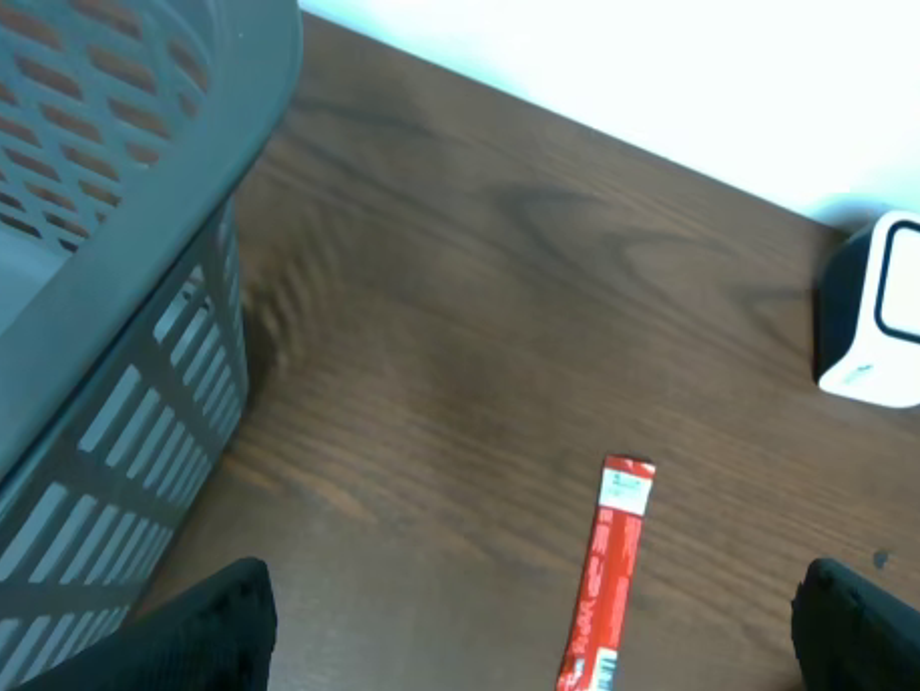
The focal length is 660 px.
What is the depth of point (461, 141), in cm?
50.2
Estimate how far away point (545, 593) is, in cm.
39.7
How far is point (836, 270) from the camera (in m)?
0.504
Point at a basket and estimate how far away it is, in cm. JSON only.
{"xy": [83, 111], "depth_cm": 24.7}
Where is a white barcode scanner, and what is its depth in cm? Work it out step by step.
Location: (896, 284)
Endpoints: (883, 404), (905, 214)
Apparent size = √((905 − 883)² + (404 − 214)²) = 191 px
Real size ≈ 13.9 cm
Depth = focal length × real size / apparent size = 660 × 13.9 / 191 = 48.0 cm
